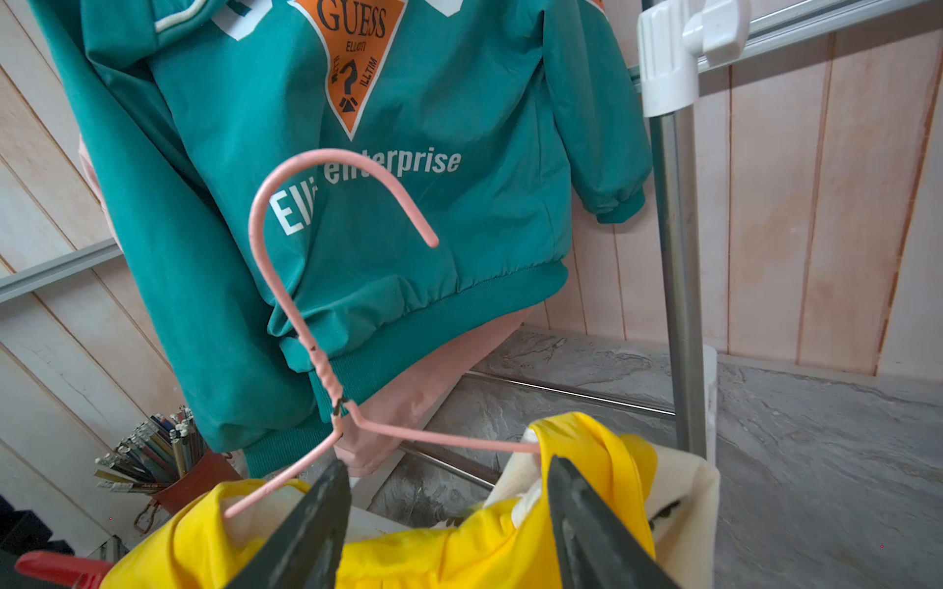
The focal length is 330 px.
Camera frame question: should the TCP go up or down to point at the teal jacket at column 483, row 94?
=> Up.
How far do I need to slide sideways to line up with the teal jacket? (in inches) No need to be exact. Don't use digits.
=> Right one inch.
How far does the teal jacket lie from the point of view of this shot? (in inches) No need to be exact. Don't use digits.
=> Twelve inches.
